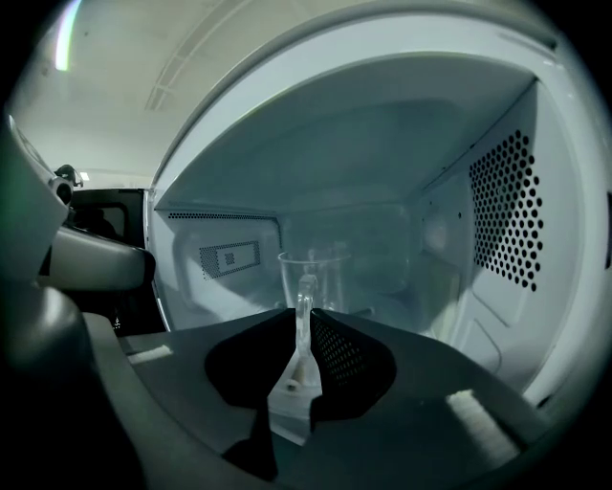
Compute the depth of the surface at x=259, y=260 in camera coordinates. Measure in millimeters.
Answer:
Approx. 333 mm.
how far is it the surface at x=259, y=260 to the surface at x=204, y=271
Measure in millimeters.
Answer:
Approx. 139 mm.
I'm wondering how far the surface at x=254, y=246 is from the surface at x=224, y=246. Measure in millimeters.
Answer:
Approx. 82 mm.
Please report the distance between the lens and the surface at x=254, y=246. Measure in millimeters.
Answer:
Approx. 319 mm.
